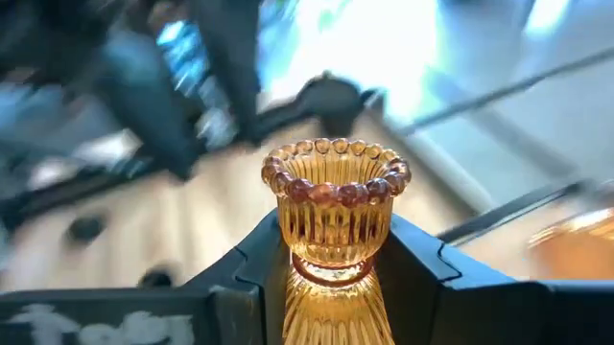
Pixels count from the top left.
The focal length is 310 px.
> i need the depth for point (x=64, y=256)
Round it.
The camera is 53cm from point (x=64, y=256).
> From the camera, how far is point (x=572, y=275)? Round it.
Its depth is about 25cm.
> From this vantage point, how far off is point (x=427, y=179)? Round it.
That's 54cm.
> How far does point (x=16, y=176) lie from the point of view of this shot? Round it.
60cm, roughly.
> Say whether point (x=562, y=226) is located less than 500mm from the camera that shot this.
Yep
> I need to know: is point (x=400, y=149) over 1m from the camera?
Nope
